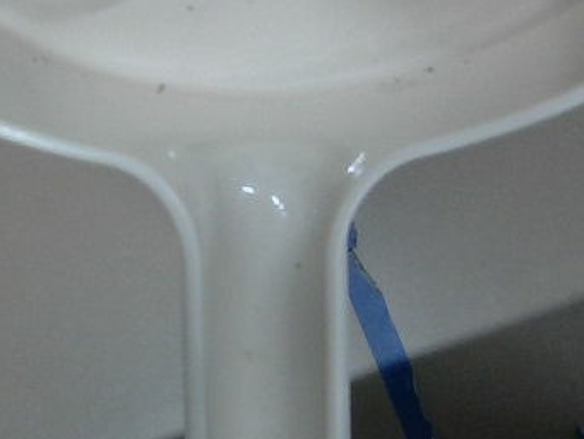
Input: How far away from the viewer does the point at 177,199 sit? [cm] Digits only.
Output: 15.0
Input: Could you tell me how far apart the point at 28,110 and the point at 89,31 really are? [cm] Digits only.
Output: 3.7
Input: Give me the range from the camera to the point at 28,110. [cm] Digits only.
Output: 16.5
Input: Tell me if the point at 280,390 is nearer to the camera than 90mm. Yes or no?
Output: No.
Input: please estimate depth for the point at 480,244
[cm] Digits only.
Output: 24.7
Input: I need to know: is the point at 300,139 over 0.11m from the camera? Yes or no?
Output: Yes.
